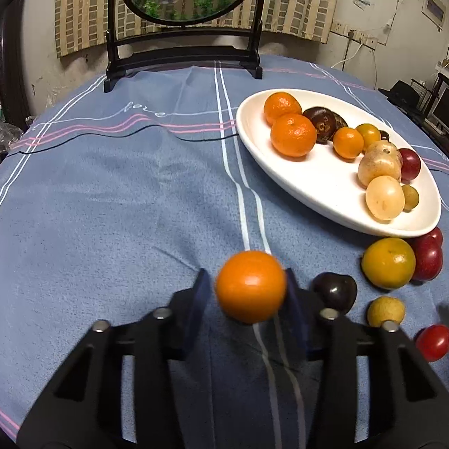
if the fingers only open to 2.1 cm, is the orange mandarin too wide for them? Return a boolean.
true

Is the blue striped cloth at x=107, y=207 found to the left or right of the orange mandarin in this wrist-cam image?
left

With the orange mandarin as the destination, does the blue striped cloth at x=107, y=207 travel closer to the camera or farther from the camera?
closer

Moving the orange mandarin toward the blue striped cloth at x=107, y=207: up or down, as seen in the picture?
up

